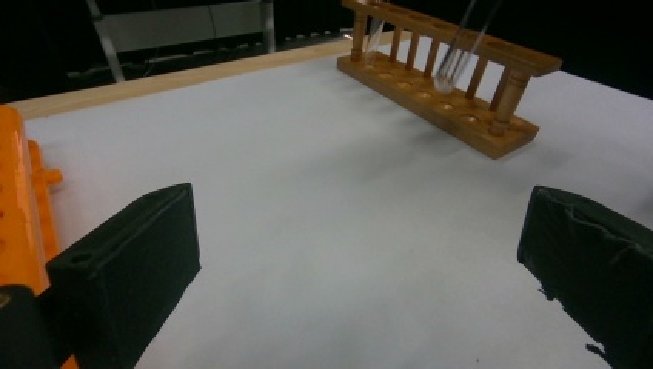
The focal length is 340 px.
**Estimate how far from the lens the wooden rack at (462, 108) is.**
13.5 inches

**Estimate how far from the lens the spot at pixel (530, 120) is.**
14.2 inches

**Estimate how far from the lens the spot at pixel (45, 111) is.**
14.1 inches

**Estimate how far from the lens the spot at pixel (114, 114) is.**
12.8 inches

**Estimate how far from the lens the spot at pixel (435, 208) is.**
9.8 inches

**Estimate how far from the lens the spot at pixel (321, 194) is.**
10.0 inches

